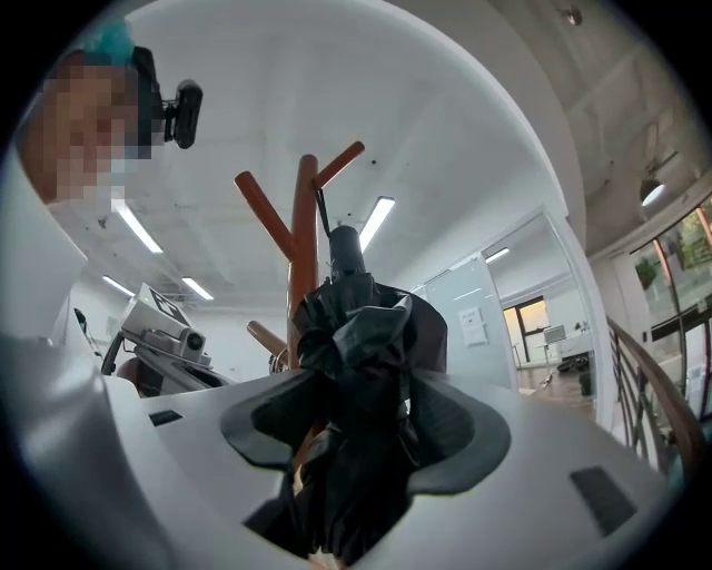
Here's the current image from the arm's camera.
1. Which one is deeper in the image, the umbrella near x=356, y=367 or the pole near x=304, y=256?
The pole
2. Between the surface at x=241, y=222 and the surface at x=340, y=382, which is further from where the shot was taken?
The surface at x=241, y=222
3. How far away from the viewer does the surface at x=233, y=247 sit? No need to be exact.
Approx. 3.0 metres
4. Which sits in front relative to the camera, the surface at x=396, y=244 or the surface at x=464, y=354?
The surface at x=464, y=354
